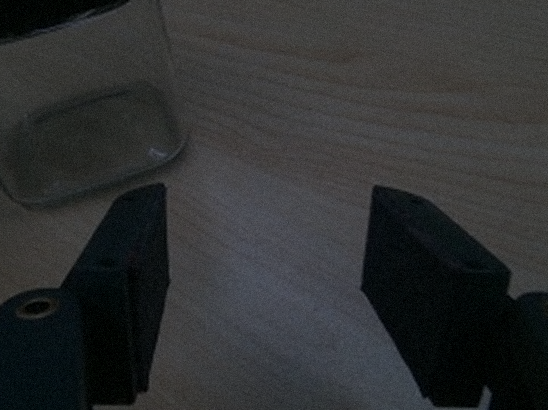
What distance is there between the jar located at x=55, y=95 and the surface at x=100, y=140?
2.2 centimeters
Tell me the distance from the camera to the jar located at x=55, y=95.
15.1 centimeters
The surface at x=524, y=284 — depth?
14.2 centimeters
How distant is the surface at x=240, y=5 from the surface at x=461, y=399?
23.1 centimeters
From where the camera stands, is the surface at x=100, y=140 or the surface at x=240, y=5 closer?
The surface at x=100, y=140
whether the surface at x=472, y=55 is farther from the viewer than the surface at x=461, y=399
Yes
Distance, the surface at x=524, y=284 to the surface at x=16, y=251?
15.7 centimeters
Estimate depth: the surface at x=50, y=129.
15.7 centimeters
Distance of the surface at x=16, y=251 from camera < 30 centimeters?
Yes
